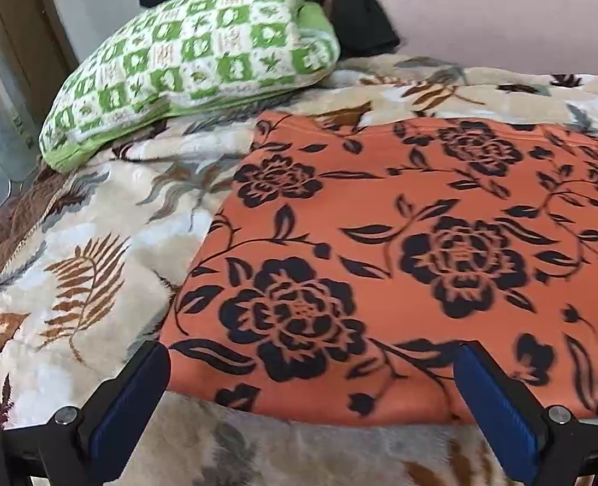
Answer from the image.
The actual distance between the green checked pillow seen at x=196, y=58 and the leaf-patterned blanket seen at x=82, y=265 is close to 0.287 m.
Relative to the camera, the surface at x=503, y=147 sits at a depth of 0.250 m.
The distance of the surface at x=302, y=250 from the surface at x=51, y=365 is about 0.219 m.
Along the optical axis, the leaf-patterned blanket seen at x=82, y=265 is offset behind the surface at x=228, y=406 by 0.141 m.
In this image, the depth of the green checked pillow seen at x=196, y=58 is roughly 0.371 m.
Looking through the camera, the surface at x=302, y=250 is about 0.199 m away.
